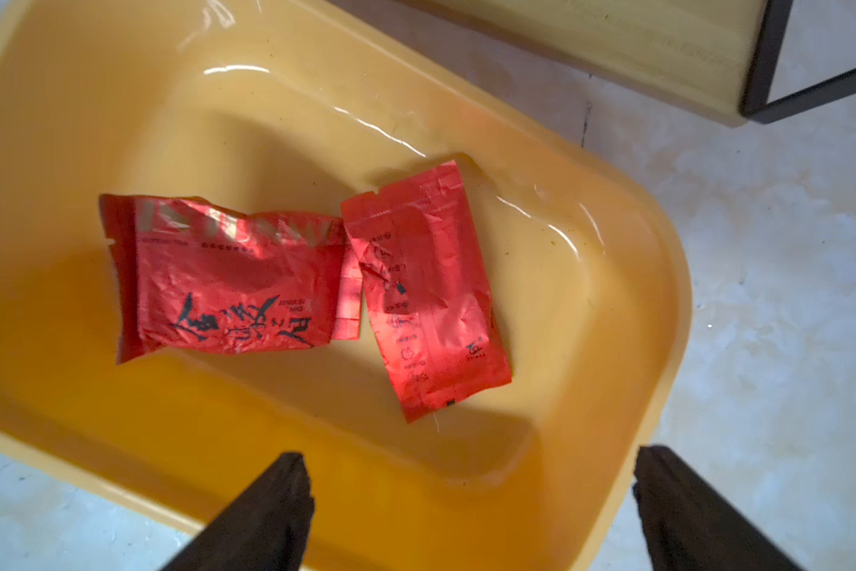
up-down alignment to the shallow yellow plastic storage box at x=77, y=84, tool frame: up 2.9 in
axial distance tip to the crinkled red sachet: 2.7 in
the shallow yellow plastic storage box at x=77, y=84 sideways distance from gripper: left 5.8 in
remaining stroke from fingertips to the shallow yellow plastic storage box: 3.8 in
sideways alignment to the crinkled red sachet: left 3.5 in
